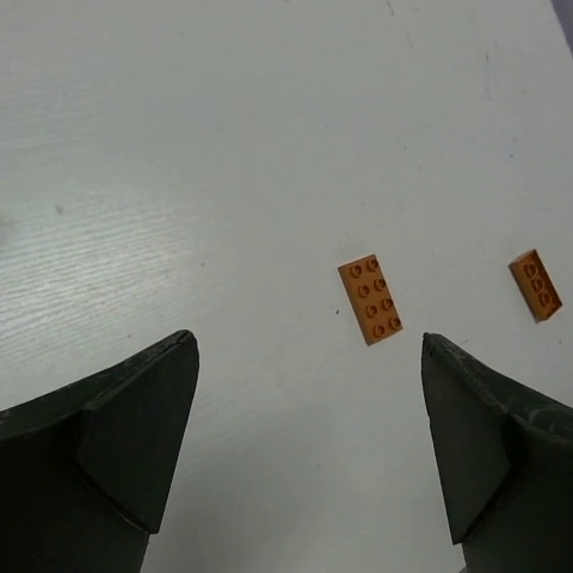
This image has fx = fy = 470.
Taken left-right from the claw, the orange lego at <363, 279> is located 3.4 cm right.
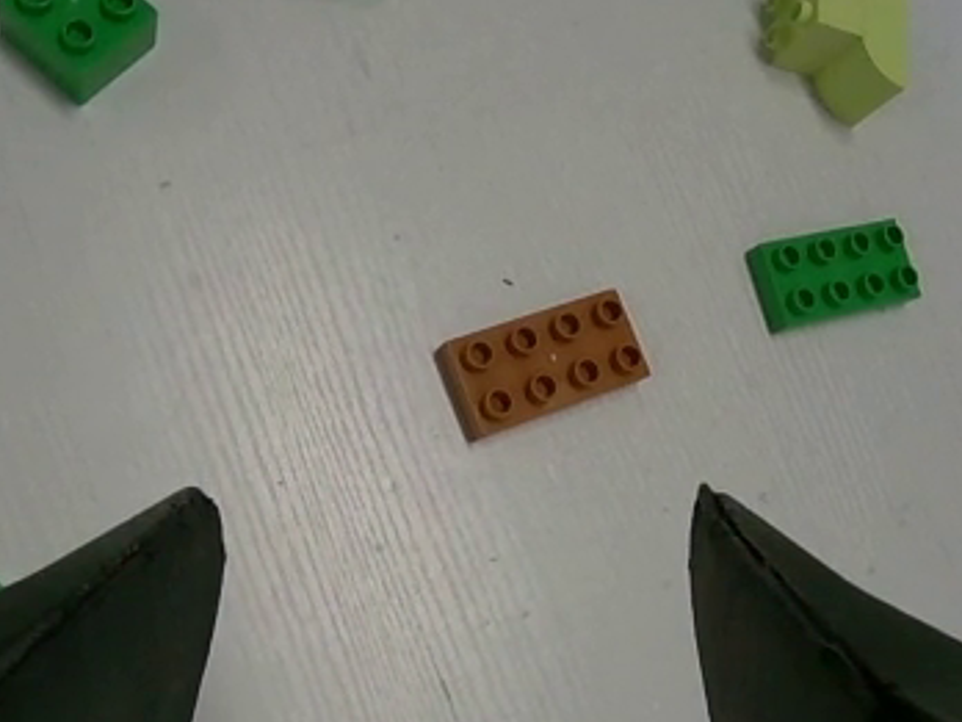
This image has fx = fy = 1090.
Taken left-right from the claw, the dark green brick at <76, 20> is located 11.4 cm left.
